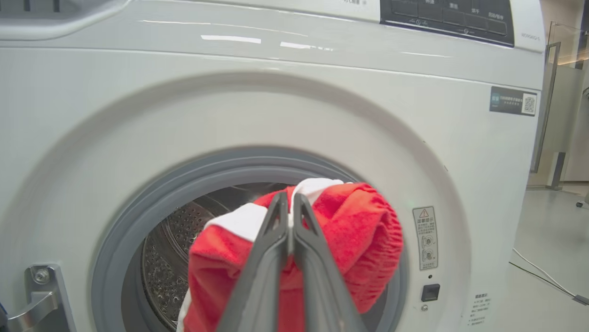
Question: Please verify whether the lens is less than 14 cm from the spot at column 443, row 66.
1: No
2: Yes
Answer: 1

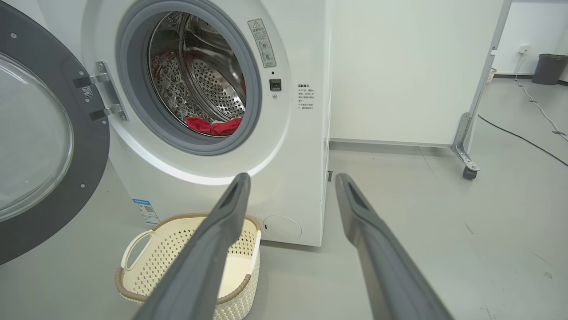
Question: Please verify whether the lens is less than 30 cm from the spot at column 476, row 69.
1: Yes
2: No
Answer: 2

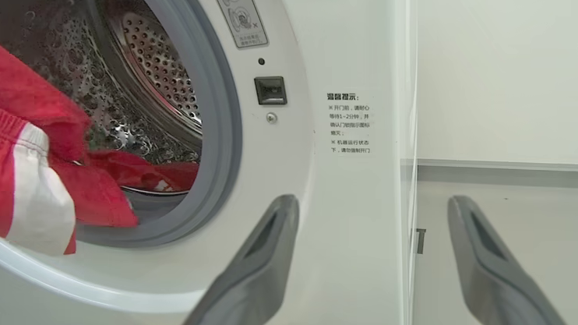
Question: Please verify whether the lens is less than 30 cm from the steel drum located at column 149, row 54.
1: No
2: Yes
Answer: 1

